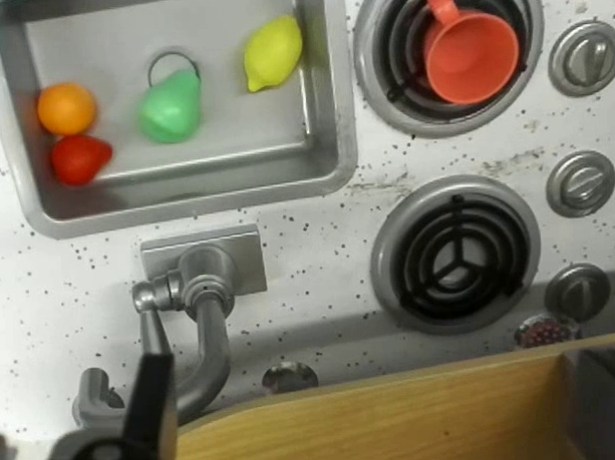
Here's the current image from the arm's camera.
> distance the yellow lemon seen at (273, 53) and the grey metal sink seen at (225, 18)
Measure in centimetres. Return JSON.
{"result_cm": 5.2}
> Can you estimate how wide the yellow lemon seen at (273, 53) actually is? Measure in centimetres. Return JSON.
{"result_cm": 4.2}
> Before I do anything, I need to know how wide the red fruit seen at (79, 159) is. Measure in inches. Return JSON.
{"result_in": 1.7}
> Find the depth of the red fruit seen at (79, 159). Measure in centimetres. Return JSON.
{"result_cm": 54.8}
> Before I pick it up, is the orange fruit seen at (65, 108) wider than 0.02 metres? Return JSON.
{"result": true}
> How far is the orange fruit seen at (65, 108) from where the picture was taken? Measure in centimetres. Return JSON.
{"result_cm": 53.9}
